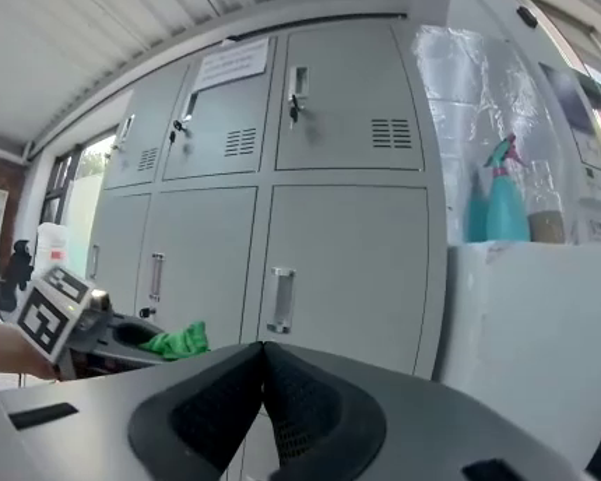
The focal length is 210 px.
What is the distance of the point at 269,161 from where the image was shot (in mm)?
393

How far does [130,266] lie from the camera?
0.426 meters

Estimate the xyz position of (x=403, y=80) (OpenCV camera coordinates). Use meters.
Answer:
(0.224, -0.329, 0.367)

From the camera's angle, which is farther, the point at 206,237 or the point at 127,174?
the point at 127,174

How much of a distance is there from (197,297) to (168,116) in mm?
510

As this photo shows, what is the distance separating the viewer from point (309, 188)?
371mm

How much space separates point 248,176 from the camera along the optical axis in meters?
0.397

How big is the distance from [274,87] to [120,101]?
6.737ft

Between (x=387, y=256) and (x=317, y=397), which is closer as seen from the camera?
(x=317, y=397)

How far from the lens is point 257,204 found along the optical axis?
38.4 cm

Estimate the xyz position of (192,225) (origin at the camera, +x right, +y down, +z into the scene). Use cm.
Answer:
(-22.7, -3.2, 40.6)

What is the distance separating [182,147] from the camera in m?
0.447

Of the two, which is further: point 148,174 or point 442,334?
point 148,174

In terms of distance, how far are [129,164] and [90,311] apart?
0.526 meters

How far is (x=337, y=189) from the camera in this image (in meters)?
0.362

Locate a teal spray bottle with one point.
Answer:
(505, 207)

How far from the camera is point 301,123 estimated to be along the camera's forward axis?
393 millimetres

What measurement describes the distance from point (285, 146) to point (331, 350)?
37.7 centimetres

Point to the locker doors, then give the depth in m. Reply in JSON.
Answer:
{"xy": [345, 259], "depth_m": 0.343}
